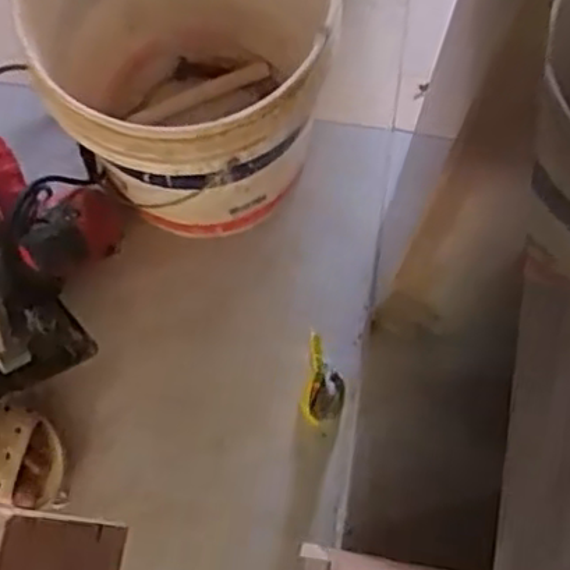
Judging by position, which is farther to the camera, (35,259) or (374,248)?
(374,248)

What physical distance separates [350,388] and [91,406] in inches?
12.39

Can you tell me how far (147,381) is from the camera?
3.330 ft

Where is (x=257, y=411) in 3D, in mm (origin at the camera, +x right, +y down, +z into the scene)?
(-34, 154, 1003)

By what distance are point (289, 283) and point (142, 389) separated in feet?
0.721

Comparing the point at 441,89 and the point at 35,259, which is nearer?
the point at 35,259

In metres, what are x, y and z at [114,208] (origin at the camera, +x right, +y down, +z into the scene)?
(-0.203, -0.090, 1.006)

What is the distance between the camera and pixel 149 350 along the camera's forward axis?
3.347ft

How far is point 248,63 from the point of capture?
3.451 ft

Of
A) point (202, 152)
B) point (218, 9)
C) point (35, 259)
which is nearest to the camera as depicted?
point (202, 152)

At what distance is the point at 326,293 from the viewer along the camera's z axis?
1005mm

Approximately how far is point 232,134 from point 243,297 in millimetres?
315

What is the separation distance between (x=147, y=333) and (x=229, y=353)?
10.4cm

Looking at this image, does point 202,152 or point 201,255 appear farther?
point 201,255

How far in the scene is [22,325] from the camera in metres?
0.900

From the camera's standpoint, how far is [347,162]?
1063mm

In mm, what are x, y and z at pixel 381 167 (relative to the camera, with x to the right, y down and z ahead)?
(119, -144, 1055)

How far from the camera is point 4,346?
0.879 m

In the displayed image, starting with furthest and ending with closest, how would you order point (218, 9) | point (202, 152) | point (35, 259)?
point (218, 9), point (35, 259), point (202, 152)

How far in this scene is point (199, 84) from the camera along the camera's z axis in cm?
106.1

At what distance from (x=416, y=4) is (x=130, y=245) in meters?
0.469

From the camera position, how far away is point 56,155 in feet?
3.578

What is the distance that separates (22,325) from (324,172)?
413mm
